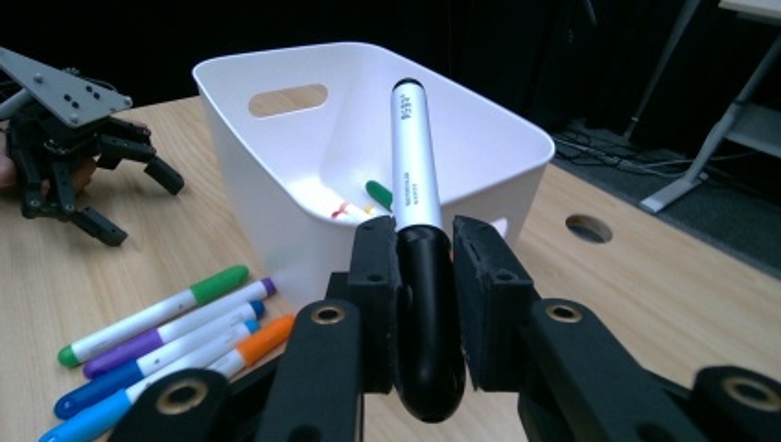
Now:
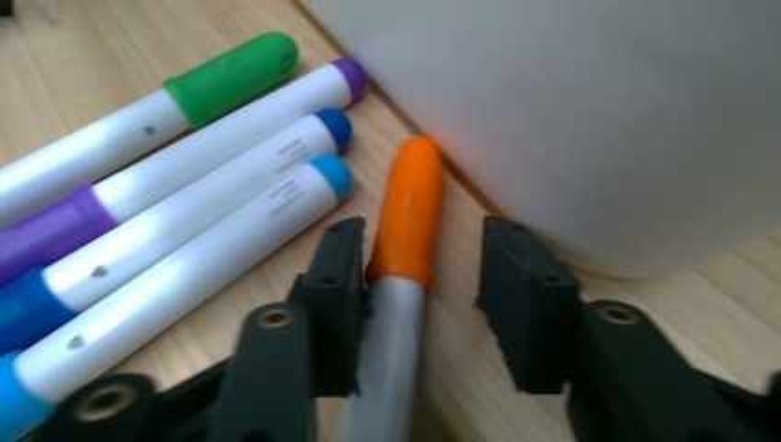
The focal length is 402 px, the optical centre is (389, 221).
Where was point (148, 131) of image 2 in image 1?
[179, 306]
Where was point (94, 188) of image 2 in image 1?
[157, 330]
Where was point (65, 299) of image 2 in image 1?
[143, 371]
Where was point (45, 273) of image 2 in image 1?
[137, 361]
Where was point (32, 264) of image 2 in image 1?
[131, 357]
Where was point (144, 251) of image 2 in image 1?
[174, 354]
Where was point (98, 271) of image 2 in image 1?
[156, 361]
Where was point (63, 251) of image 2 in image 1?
[143, 353]
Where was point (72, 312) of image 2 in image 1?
[144, 376]
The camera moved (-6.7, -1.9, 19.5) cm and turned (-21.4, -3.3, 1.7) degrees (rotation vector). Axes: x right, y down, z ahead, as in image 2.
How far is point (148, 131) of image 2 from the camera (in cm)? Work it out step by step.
Match in image 1: (179, 306)
Lens distortion: small
With the camera's turn undone = (179, 306) rotated by (21.4, 3.3, -1.7) degrees = (210, 159)
Disparity in x = 210 - 148 = 62 px
Pixels from centre = 210 - 389 = -179 px
Depth = (focal length · move right - pixels from centre · move ahead) / disparity = (402 · (-6.7) - (-179) · 19.5) / 62 = (-2693.4 - (-3490.5)) / 62 = 797.1 / 62 = 12.9 cm
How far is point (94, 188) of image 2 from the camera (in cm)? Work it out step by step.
Match in image 1: (157, 330)
Lens distortion: small
With the camera's turn undone = (157, 330) rotated by (21.4, 3.3, -1.7) degrees = (195, 182)
Disparity in x = 195 - 94 = 101 px
Pixels from centre = 195 - 389 = -194 px
Depth = (focal length · move right - pixels from centre · move ahead) / disparity = (402 · (-6.7) - (-194) · 19.5) / 101 = (-2693.4 - (-3783)) / 101 = 1089.6 / 101 = 10.8 cm
